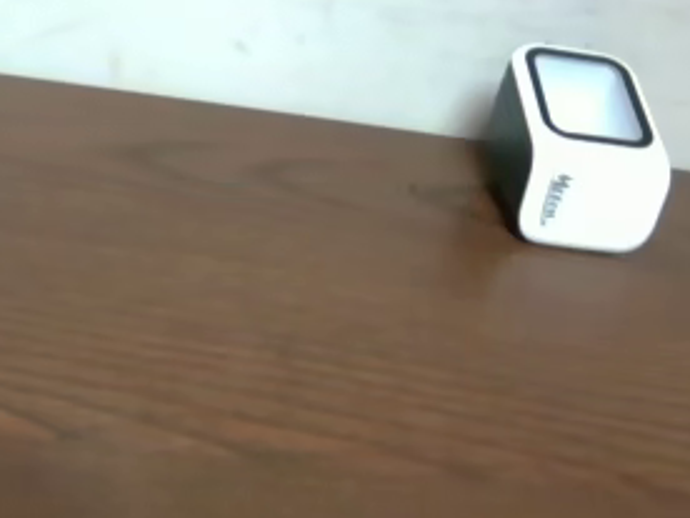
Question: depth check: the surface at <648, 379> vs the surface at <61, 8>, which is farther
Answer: the surface at <61, 8>

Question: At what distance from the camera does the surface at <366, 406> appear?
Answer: 34.8 cm

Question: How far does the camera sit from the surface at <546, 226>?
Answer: 49.4 cm

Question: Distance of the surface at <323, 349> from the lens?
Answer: 37.3 cm

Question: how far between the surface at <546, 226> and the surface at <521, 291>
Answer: 5.6 cm

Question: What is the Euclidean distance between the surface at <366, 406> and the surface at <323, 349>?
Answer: 3.8 cm

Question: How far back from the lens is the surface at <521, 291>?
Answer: 45.7 cm

